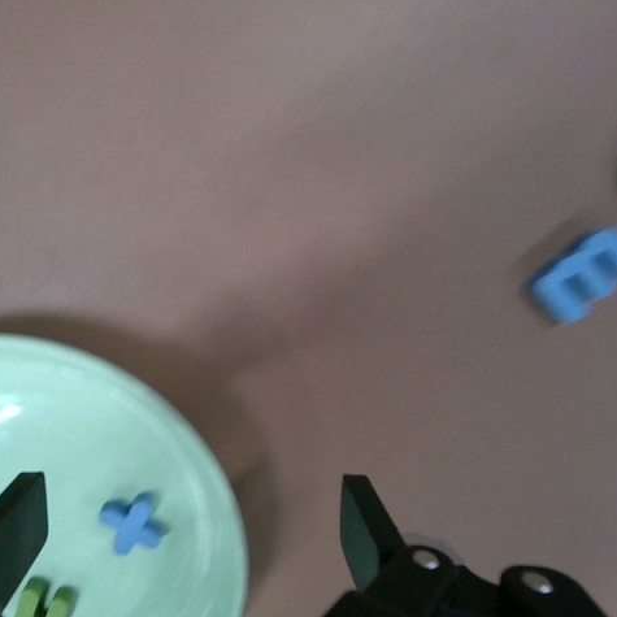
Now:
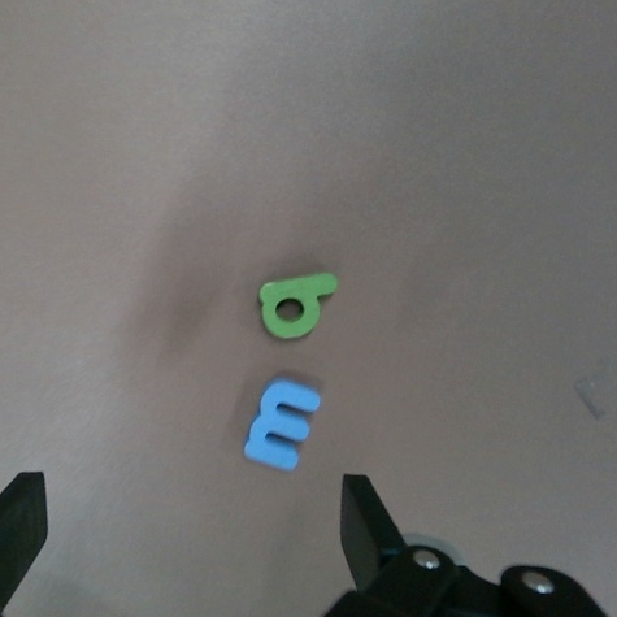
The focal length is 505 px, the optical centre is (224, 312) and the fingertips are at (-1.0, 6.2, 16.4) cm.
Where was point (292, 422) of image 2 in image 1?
[604, 278]
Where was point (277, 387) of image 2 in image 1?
[605, 237]
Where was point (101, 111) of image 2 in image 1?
out of view
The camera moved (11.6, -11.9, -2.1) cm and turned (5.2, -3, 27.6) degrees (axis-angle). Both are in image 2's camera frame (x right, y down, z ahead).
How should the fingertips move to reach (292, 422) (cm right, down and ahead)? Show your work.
In image 1: (604, 278)
Lens distortion: small
With the camera's turn undone = (604, 278) rotated by (-5.2, 3, -27.6) degrees = (588, 140)
Shift in x = 588 − 292 = 296 px
Pixels from centre = 588 − 224 = 364 px
Depth = (focal length × move right − pixels from centre × move ahead) / shift = (505 × 11.6 − 364 × (-2.1)) / 296 = (5858 − (-764.4)) / 296 = 6622.4 / 296 = 22.4 cm
Right of the camera = (x − centre x) × depth / focal length = (292 − 224) × 22.4 / 505 = 3.0 cm
Down from the camera = (y − centre y) × depth / focal length = (422 − 312) × 22.4 / 505 = 4.9 cm
From the fingertips = (right, down, depth) − fingertips = (3.0, 4.9, 22.4) − (-1.0, 6.2, 16.4) = (4.0, -1.3, 6.0) cm
Between the fingers? no
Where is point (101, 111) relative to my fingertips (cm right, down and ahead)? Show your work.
In image 1: out of view, so can't triangulate
Depth by eye ≈ 20.9 cm
Right of the camera = (x − centre x) × depth / focal length = (101 − 224) × 20.9 / 505 = -5.1 cm
Down from the camera = (y − centre y) × depth / focal length = (111 − 312) × 20.9 / 505 = -8.3 cm
From the fingertips = (right, down, depth) − fingertips = (-5.1, -8.3, 20.9) − (-1.0, 6.2, 16.4) = (-4.1, -14.5, 4.5) cm
Between the fingers? no
